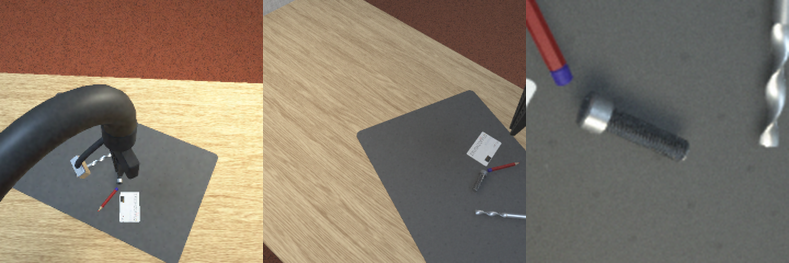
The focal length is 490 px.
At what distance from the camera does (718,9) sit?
227mm

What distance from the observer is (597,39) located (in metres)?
0.222

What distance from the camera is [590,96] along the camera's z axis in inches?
8.76

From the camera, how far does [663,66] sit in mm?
235

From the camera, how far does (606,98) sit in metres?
0.224

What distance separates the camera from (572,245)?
27.5 centimetres

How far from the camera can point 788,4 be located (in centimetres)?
22.0
